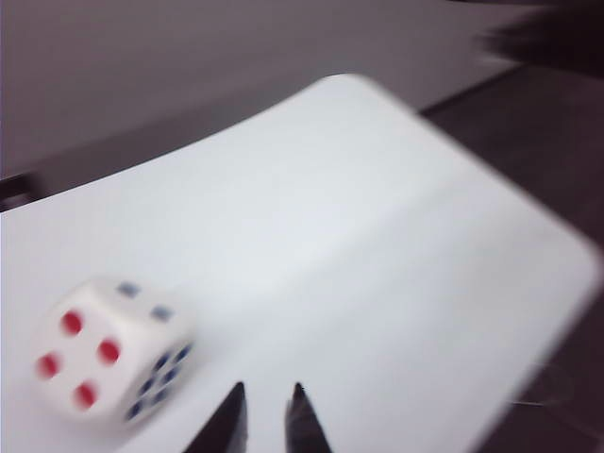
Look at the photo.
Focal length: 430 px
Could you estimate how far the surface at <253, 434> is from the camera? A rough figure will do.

Approximately 14 in

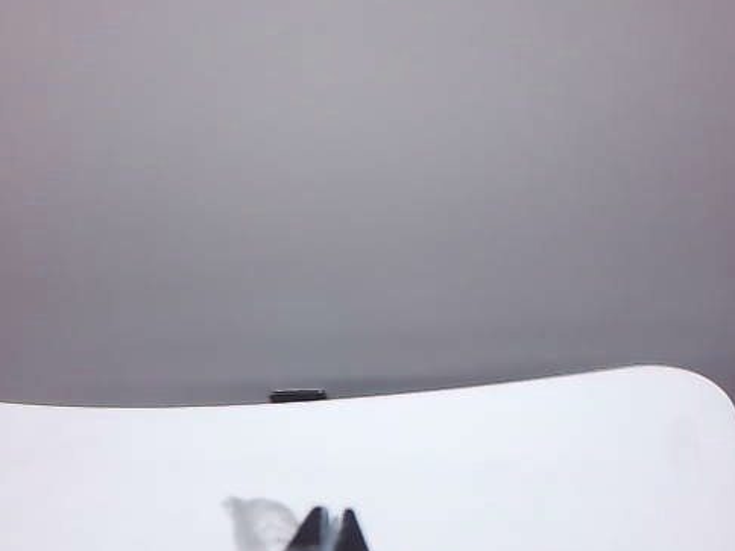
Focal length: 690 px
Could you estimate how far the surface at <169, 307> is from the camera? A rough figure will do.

Approximately 39 in

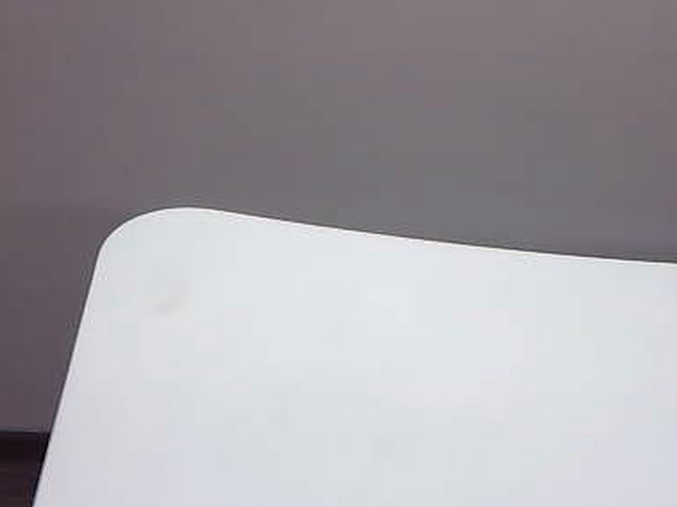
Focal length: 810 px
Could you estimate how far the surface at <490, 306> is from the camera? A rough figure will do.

Approximately 18 in

